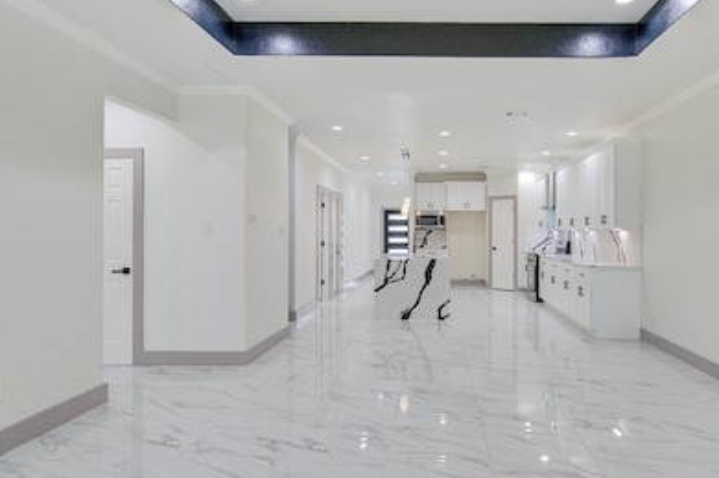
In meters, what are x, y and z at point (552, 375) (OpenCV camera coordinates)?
(1.73, 1.21, 4.16)

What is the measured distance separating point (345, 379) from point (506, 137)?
162 inches

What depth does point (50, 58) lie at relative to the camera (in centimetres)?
338

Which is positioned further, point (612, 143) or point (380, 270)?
point (380, 270)

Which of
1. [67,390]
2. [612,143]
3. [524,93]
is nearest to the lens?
[67,390]

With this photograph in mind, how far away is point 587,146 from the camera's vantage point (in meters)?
7.21

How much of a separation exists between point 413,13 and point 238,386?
322 cm

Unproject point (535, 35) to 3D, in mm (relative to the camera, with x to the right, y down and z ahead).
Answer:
(1337, -1529, 3468)

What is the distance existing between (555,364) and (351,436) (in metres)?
2.38

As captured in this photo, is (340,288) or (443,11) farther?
(340,288)

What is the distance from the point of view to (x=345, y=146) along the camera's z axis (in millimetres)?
7790

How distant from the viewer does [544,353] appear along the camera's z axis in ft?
16.1

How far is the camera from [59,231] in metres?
3.53

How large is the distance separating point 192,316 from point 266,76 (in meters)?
2.32

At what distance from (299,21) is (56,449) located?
3.18 m

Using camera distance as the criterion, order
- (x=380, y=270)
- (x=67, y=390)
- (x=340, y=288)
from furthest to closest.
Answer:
1. (x=340, y=288)
2. (x=380, y=270)
3. (x=67, y=390)

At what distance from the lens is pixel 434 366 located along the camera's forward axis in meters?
4.62

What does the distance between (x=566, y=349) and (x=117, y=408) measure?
413 centimetres

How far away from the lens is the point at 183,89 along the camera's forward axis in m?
4.80

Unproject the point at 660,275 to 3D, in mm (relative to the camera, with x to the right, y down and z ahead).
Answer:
(3290, 402, 4895)

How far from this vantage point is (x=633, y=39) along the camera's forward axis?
11.1 feet

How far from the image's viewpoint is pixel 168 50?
3861 millimetres
